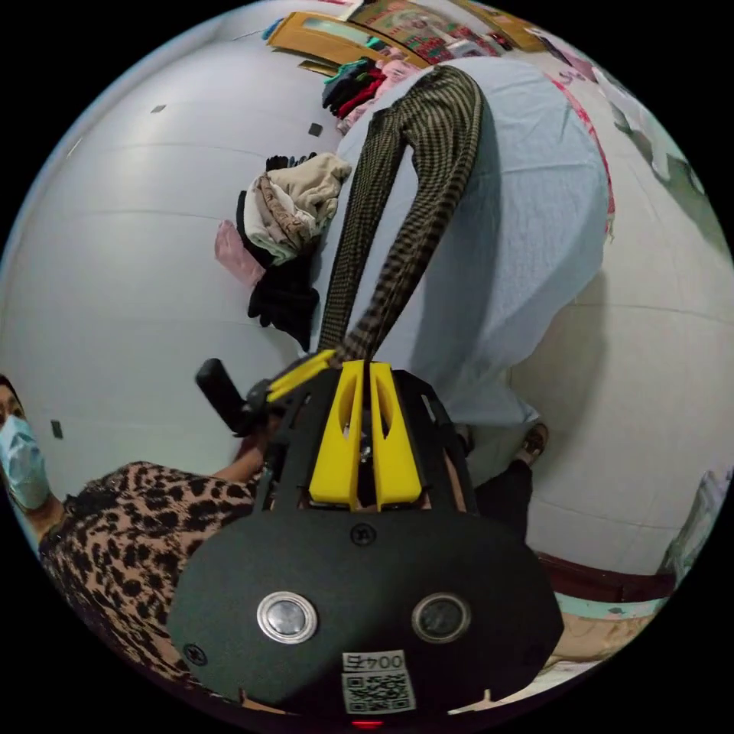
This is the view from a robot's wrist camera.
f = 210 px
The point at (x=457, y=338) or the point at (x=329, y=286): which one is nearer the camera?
The point at (x=457, y=338)
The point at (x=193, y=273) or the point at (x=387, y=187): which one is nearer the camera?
The point at (x=387, y=187)
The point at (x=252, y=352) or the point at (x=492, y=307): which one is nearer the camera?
The point at (x=492, y=307)
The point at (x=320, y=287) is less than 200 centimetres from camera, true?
Yes
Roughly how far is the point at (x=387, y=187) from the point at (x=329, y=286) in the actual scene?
43.9 centimetres
